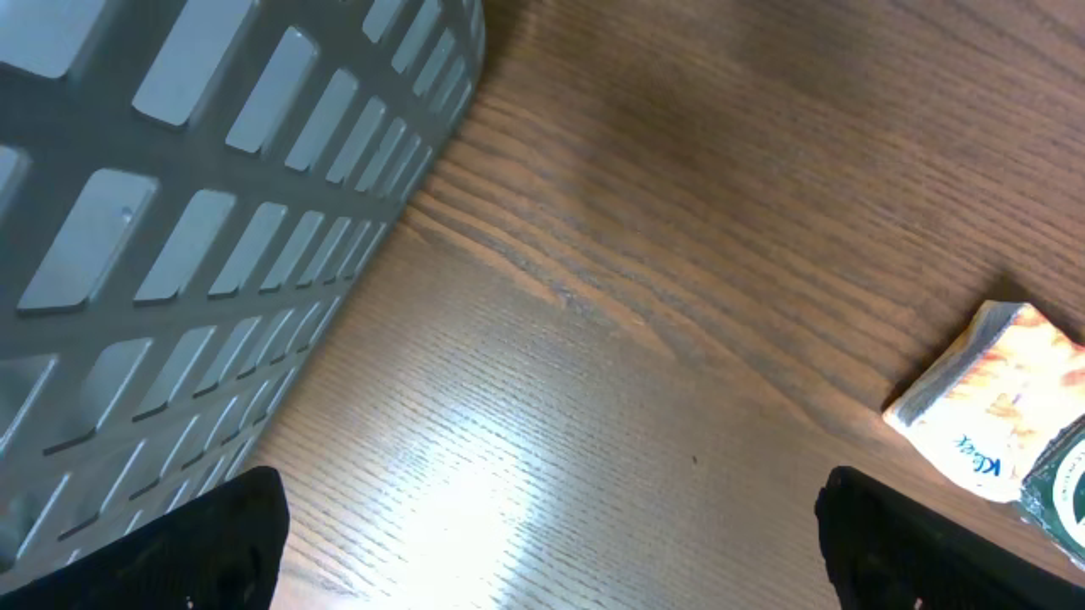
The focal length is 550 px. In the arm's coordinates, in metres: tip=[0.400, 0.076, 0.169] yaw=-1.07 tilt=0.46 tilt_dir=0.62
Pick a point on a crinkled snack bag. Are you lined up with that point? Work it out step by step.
Crinkled snack bag: at (995, 399)
Where the gripper would land: (566, 373)
Error right in the picture ~ 0.182 m
Error up in the picture ~ -0.004 m
Picture right, in the arm's axes = (cos(yaw), sin(yaw)) = (cos(-1.07), sin(-1.07)) = (0.480, -0.877)
Picture up, in the arm's axes = (-sin(yaw), cos(yaw)) = (0.877, 0.480)
Move = error right * picture right + error up * picture up = 0.182 * (0.480, -0.877) + (-0.004) * (0.877, 0.480) = (0.084, -0.162) m
New position = tip + move = (0.400, 0.076) + (0.084, -0.162) = (0.484, -0.086) m
Distance to move = sqrt(0.084**2 + (-0.162)**2) = 0.182 m
Lined up (within 0.02 m)? 0.182 >= 0.02, so no
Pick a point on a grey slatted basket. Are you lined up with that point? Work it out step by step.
Grey slatted basket: at (228, 126)
Where the gripper would land: (566, 373)
Error right in the picture ~ -0.069 m
Error up in the picture ~ 0.071 m
Picture right, in the arm's axes = (cos(yaw), sin(yaw)) = (cos(-1.07), sin(-1.07)) = (0.480, -0.877)
Picture up, in the arm's axes = (-sin(yaw), cos(yaw)) = (0.877, 0.480)
Move = error right * picture right + error up * picture up = -0.069 * (0.480, -0.877) + 0.071 * (0.877, 0.480) = (0.029, 0.095) m
New position = tip + move = (0.400, 0.076) + (0.029, 0.095) = (0.429, 0.171) m
Distance to move = sqrt(0.029**2 + 0.095**2) = 0.099 m
Lined up (within 0.02 m)? 0.099 >= 0.02, so no
